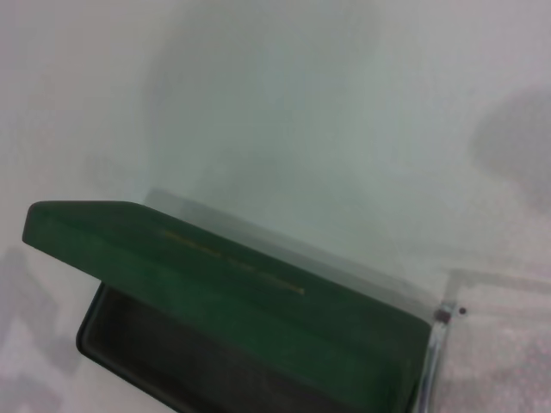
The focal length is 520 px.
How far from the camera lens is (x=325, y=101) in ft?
0.89

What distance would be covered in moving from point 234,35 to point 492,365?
0.713 ft

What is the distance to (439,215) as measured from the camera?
238 millimetres

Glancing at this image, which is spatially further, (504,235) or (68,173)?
(68,173)

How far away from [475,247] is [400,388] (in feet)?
0.30

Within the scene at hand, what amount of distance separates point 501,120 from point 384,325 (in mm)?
114

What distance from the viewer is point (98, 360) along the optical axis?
0.25m

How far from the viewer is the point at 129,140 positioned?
0.31 meters

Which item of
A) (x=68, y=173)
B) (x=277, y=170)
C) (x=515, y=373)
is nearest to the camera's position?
(x=515, y=373)

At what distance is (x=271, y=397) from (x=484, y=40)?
19.3cm

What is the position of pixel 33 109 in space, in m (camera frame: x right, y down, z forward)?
(-0.164, -0.066, 0.348)

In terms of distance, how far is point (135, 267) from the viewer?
0.628ft

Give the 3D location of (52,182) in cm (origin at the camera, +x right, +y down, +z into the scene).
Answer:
(-14.1, -1.6, 32.5)

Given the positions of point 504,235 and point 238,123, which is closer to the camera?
point 504,235

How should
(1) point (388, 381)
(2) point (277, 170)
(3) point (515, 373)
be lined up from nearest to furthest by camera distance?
1. (1) point (388, 381)
2. (3) point (515, 373)
3. (2) point (277, 170)

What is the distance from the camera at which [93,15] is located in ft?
1.15

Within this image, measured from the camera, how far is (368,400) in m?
0.16

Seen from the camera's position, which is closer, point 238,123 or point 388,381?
point 388,381

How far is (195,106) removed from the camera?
0.30 m

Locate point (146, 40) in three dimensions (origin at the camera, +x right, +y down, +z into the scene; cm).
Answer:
(-8.4, -10.4, 32.6)

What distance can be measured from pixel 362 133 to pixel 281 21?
0.280 feet

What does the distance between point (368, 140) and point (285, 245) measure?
0.217 feet

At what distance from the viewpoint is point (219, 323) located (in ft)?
0.58
